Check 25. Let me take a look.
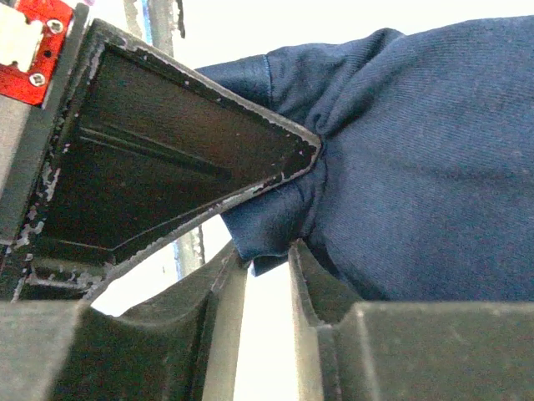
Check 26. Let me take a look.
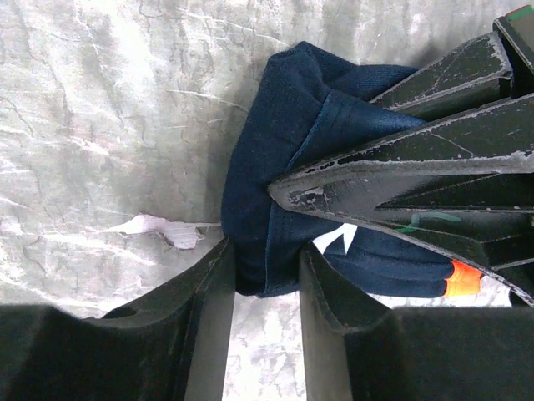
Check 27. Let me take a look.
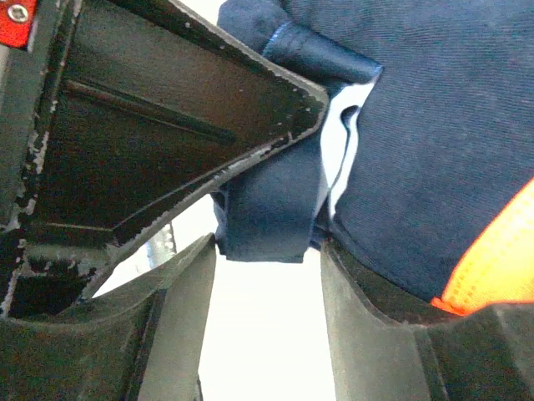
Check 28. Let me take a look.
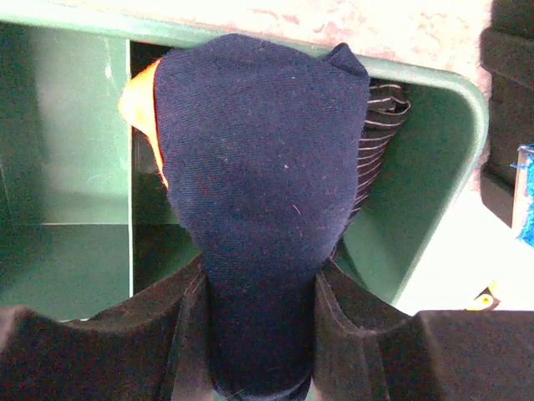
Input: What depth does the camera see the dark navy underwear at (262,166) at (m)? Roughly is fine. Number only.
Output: 0.09
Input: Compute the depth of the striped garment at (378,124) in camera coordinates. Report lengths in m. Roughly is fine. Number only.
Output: 0.15
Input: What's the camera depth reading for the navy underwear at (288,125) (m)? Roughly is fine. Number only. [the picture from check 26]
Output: 0.11
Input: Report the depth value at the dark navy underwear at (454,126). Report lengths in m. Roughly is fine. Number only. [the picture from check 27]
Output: 0.08
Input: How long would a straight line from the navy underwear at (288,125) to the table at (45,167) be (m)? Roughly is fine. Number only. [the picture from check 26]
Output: 0.08
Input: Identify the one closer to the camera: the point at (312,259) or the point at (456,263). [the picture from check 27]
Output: point at (456,263)
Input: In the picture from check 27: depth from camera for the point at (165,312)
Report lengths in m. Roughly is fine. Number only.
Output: 0.09
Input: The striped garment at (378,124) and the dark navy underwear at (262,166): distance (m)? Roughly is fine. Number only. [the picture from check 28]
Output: 0.07
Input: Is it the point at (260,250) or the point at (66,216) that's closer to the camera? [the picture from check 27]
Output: point at (66,216)
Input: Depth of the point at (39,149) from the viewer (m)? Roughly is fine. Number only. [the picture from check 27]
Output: 0.07
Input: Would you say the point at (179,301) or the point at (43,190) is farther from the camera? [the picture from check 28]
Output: point at (43,190)
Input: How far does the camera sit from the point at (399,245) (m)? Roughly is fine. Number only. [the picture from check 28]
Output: 0.18
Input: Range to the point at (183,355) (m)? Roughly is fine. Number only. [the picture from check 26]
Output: 0.06
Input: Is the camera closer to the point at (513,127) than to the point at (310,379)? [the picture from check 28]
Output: No.
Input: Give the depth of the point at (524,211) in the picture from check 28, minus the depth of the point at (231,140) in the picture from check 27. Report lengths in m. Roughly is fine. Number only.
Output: 0.07
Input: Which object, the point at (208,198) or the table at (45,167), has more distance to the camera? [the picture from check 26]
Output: point at (208,198)
